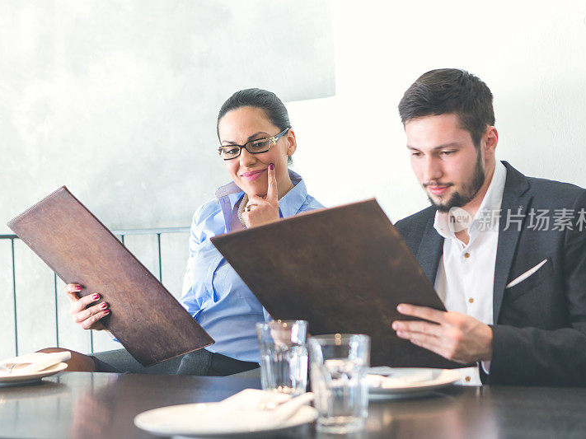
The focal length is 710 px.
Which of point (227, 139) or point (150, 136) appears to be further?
point (150, 136)

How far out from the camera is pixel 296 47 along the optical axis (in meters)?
3.80

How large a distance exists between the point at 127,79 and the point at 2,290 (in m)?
1.75

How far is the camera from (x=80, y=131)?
4656 millimetres

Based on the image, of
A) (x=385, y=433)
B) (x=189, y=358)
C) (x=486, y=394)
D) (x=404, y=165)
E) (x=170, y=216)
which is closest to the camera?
(x=385, y=433)

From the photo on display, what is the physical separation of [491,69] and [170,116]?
244 centimetres

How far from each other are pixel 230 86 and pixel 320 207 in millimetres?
2126

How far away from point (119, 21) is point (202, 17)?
0.64 m

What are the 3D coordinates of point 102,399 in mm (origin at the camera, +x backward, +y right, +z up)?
(-1151, -308, -291)

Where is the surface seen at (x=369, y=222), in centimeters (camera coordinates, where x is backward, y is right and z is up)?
(-105, 11, 0)

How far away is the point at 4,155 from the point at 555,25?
3945 millimetres

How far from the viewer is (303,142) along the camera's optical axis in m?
2.69

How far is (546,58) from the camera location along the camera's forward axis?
2.19 m

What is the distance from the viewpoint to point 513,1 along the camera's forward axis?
2.24 metres

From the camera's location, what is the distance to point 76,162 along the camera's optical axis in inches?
184

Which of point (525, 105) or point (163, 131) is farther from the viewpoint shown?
point (163, 131)

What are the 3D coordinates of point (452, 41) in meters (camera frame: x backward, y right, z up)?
(-2.35, 0.53, 0.59)

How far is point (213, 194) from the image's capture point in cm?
411

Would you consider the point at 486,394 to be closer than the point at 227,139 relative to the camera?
Yes

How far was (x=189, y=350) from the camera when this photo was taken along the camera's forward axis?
5.14 ft

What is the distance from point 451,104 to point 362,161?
2.94 ft

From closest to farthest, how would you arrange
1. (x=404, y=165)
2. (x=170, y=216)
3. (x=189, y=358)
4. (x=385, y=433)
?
(x=385, y=433) < (x=189, y=358) < (x=404, y=165) < (x=170, y=216)

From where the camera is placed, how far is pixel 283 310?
127cm
